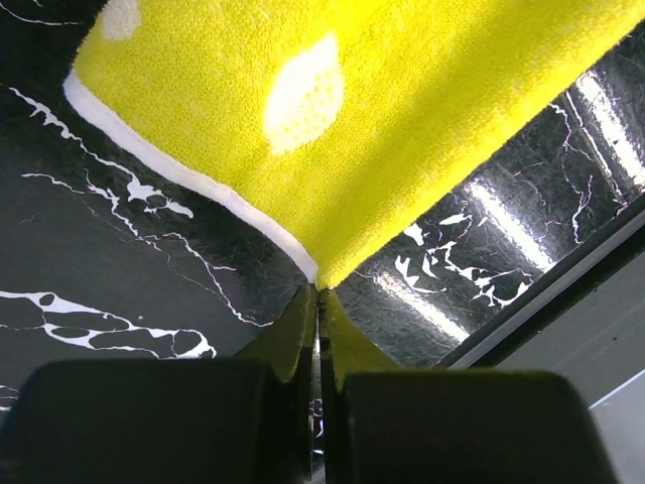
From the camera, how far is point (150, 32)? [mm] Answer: 103 millimetres
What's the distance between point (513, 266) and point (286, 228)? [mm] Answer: 136 millimetres
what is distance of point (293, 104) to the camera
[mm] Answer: 130 millimetres
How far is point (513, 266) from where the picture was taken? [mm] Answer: 216 millimetres
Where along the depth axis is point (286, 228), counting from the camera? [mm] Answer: 152 millimetres
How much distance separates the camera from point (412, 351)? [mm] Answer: 235 millimetres
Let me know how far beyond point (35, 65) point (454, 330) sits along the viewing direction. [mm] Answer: 111 millimetres
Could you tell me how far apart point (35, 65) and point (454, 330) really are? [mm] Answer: 228 millimetres
